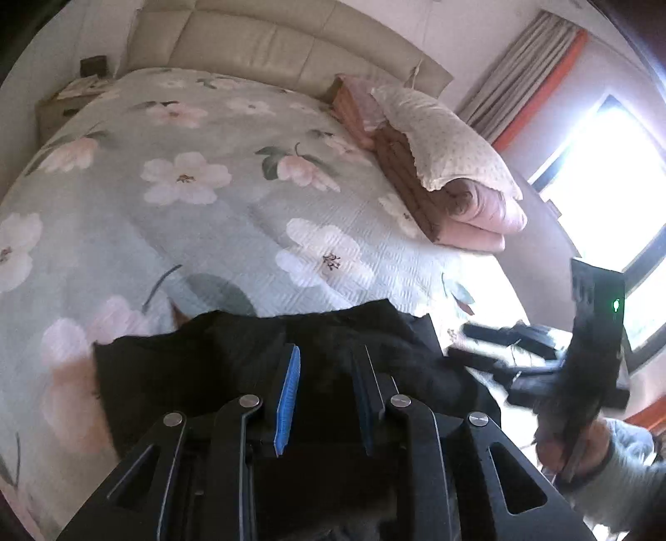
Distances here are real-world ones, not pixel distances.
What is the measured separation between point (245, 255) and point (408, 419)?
0.376 metres

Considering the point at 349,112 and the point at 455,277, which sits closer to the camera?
the point at 455,277

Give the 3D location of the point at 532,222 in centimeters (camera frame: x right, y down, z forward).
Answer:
(126.4, -38.0, 118.6)

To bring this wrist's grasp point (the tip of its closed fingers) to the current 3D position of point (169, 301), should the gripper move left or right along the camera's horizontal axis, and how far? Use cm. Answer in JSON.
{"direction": "left", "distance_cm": 20.9}

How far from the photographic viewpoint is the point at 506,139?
1.350 meters

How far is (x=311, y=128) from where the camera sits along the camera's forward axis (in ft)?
2.764

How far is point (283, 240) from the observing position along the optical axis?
1.498 feet

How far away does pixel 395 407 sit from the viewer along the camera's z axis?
0.246 ft

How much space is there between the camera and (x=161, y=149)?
0.439 m

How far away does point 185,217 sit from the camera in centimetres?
37.9

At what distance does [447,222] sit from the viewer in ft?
2.318

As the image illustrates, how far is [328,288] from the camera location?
44.7 cm

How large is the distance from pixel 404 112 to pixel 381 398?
1057mm

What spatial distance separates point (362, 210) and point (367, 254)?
0.155 meters

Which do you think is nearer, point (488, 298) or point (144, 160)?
point (144, 160)

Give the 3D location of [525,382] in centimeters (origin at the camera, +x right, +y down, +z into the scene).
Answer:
(16.9, 8.4, 16.0)

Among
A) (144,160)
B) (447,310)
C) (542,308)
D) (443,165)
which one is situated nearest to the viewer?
(144,160)

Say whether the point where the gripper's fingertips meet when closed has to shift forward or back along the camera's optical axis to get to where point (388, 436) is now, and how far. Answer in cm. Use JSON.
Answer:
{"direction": "back", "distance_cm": 6.2}

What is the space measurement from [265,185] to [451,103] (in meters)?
1.930

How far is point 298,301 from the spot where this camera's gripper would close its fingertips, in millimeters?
275

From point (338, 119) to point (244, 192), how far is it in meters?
0.846

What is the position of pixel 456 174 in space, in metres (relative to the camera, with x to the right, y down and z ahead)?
(0.397, -0.337, 0.668)

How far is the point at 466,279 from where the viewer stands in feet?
2.272

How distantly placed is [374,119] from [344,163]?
0.351 metres

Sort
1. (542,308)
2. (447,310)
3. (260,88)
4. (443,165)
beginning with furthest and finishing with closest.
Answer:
(542,308)
(260,88)
(443,165)
(447,310)

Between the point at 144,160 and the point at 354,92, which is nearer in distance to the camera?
the point at 144,160

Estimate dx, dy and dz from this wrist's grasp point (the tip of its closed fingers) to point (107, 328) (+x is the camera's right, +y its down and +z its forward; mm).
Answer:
(-272, 21, 99)
